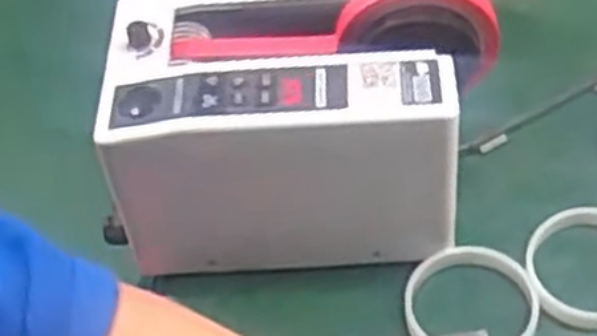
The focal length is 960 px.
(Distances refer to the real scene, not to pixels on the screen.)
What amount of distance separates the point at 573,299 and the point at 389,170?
0.473 ft

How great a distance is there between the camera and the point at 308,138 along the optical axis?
1.961 ft

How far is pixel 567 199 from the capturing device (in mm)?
648

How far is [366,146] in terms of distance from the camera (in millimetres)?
592

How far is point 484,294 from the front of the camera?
2.000 feet

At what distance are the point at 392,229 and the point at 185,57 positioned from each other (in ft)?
0.563

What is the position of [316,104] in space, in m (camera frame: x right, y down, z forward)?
(0.010, -0.036, 0.548)

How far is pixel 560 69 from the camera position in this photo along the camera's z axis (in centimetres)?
72.2

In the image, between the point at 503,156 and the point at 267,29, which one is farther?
the point at 503,156

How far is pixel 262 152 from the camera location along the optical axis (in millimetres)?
615

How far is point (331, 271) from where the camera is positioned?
639 mm

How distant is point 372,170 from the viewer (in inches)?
23.70

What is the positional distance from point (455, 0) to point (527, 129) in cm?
16.8

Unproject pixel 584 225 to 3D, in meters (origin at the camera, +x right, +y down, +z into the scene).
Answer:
(0.191, 0.038, 0.635)

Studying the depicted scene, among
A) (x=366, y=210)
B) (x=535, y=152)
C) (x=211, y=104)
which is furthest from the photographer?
(x=535, y=152)

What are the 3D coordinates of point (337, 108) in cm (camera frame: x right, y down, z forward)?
(2.2, -3.3, 53.8)

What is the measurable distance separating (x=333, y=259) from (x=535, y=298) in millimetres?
137

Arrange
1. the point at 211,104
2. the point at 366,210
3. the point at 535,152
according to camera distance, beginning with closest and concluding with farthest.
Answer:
the point at 211,104 → the point at 366,210 → the point at 535,152

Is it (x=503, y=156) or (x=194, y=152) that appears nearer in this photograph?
(x=194, y=152)

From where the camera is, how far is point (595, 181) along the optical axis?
25.91 inches

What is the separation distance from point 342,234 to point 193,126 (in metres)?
0.146

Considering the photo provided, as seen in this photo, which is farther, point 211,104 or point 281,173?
point 281,173

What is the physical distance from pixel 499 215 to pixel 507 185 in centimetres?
2.8
